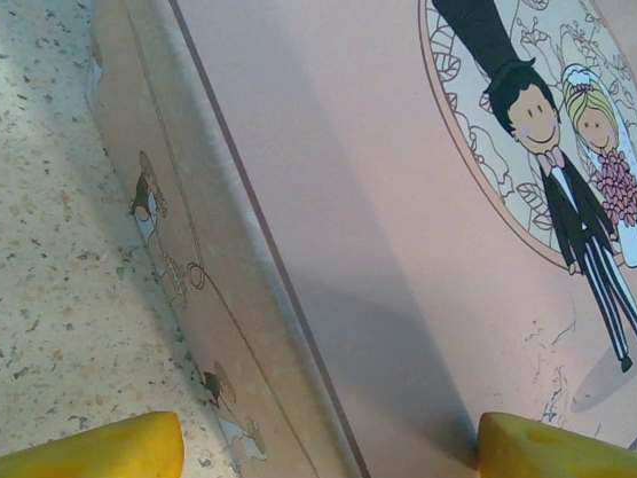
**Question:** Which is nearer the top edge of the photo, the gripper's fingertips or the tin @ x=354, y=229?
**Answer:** the tin @ x=354, y=229

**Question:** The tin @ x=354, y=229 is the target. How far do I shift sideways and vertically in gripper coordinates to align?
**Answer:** 0.5 centimeters to the right; 4.0 centimeters up

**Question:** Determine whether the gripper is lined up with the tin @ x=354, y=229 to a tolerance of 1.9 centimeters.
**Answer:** no

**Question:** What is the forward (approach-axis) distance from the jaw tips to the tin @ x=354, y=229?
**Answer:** 1.7 centimeters

